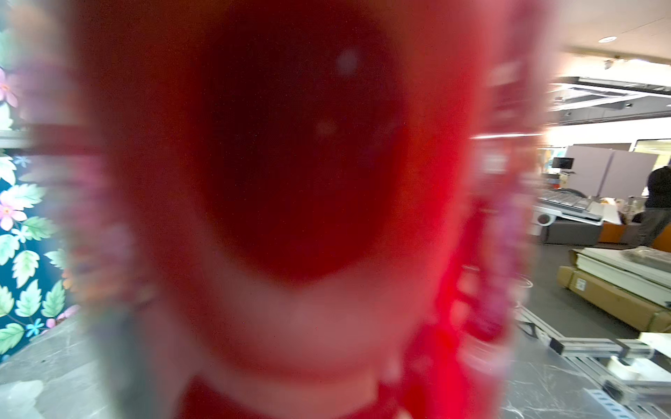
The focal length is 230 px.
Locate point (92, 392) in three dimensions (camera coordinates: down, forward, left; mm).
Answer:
(307, 419, 418)

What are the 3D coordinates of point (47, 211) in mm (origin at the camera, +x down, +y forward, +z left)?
(0, 66, 79)

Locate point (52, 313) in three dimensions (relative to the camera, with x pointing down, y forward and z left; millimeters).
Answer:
(231, 560, 652)

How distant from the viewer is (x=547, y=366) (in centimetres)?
59.2

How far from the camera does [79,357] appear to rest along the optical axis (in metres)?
0.484

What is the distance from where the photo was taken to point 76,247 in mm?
70

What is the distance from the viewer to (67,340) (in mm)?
520

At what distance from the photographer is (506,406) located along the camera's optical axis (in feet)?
1.556

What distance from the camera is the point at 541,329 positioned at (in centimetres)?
73.4

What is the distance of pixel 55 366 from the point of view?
45.9 centimetres

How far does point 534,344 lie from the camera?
0.664m

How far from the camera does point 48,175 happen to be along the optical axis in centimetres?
6.3
